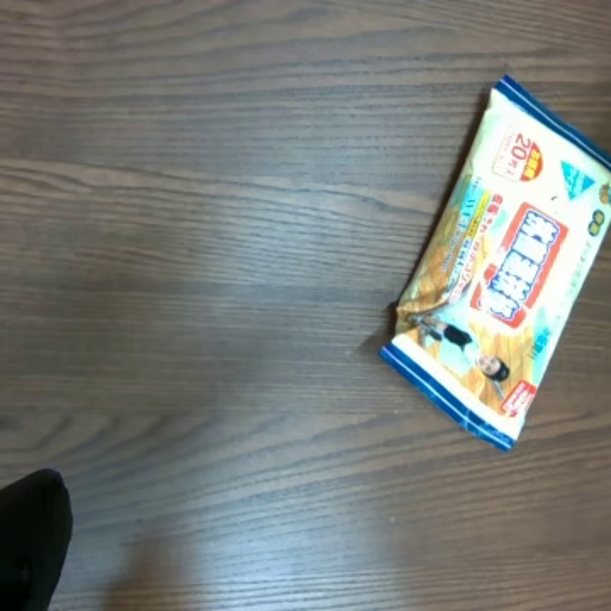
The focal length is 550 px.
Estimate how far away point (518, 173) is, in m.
0.410
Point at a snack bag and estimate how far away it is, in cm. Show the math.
Location: (491, 291)
Endpoints: (438, 404), (569, 126)
Apparent size = sqrt((569 - 438)^2 + (404 - 126)^2) = 307 px
Real size: about 23.4 cm
Depth = focal length * real size / apparent size = 550 * 23.4 / 307 = 41.9 cm
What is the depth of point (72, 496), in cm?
36.2
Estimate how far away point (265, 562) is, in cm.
39.6
